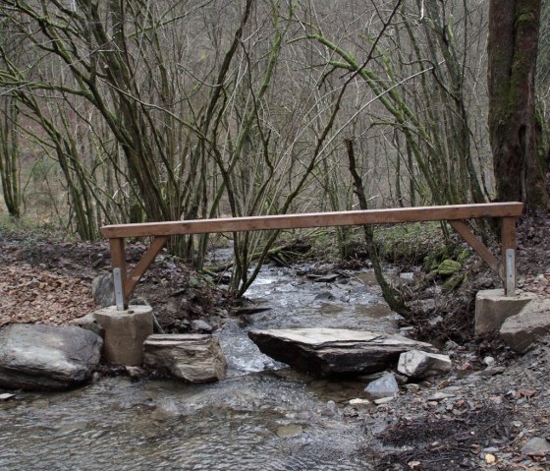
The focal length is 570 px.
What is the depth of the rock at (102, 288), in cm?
596.5
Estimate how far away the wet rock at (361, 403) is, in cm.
405.1
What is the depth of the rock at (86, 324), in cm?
507.4
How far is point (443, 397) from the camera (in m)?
3.781
